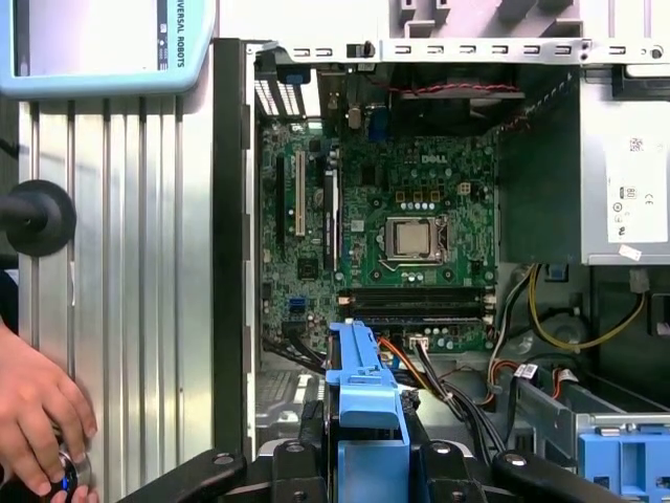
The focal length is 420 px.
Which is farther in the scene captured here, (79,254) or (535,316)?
(79,254)

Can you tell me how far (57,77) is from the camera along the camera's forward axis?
42.0 centimetres

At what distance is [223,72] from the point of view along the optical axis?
279mm

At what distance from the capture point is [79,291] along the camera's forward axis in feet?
1.48

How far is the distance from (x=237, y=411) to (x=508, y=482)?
8.15 inches

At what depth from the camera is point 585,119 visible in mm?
293

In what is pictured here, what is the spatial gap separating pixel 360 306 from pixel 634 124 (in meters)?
0.27

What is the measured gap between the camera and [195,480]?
0.10m

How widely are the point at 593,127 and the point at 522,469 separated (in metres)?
0.27

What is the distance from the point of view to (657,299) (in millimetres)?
294

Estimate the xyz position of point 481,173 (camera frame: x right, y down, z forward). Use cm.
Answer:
(15.5, -8.8, 43.4)

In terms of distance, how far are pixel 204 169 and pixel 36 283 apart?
227 millimetres

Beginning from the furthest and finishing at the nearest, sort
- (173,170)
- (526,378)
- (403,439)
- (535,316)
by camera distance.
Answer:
(173,170), (535,316), (526,378), (403,439)

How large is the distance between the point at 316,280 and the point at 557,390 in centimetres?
24.5

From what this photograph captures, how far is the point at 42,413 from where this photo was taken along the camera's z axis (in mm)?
400

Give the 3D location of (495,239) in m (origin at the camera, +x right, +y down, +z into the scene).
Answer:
(0.171, -0.019, 0.437)

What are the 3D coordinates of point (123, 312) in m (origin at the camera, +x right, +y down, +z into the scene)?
(-0.230, 0.061, 0.452)

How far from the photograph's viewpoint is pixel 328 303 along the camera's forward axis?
0.43m

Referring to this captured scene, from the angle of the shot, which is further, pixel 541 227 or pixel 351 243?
pixel 351 243

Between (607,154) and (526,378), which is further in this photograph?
(526,378)

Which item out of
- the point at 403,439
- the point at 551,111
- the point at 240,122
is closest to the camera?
the point at 403,439

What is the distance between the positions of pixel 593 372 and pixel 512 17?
1.261 feet

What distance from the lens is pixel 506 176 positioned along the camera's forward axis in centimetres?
42.7
